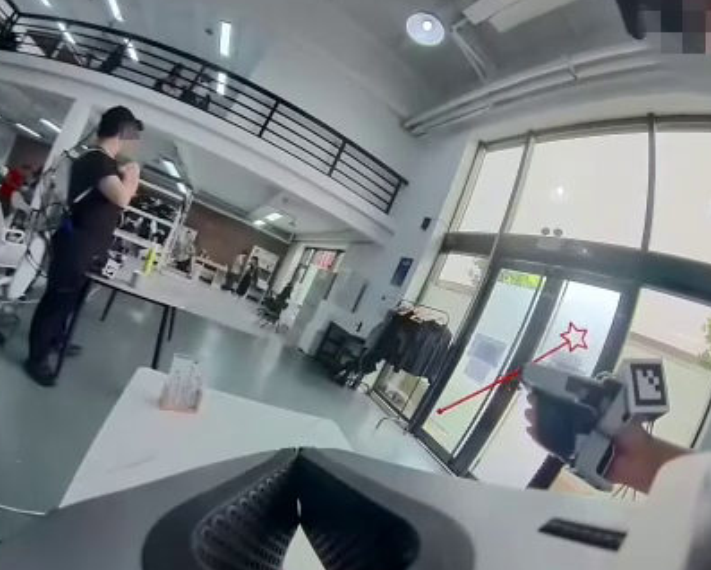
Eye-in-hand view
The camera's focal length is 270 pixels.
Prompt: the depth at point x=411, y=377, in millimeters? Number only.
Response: 3768

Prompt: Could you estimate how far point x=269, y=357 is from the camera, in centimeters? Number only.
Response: 349.8

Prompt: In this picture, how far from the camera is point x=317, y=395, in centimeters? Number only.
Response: 304.8

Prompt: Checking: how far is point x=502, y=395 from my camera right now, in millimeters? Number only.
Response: 2642

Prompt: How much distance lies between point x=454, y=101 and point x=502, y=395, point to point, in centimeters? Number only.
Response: 428.7

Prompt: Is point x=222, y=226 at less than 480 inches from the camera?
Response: Yes

